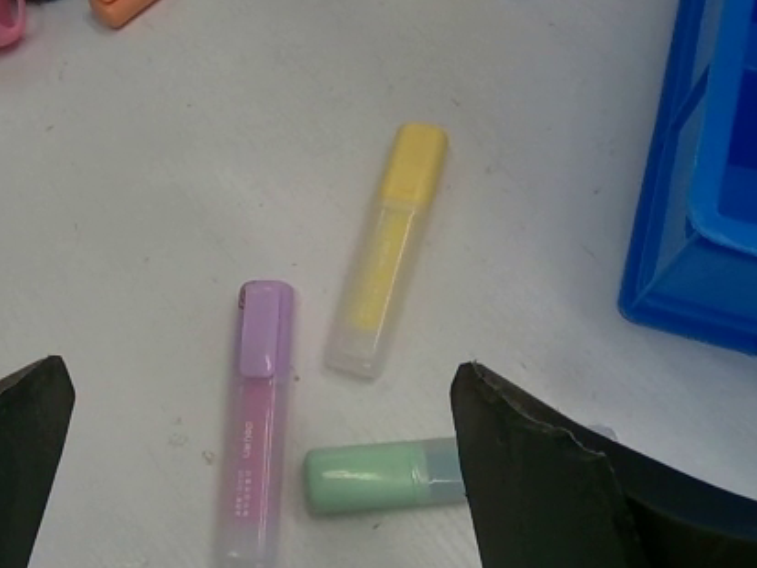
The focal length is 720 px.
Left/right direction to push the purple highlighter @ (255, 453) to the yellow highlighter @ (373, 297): right.
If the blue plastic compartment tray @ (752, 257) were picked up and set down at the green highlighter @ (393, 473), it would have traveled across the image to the left.
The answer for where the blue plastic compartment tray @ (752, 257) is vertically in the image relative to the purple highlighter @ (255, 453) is up.
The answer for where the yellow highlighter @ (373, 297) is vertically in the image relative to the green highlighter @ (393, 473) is up.
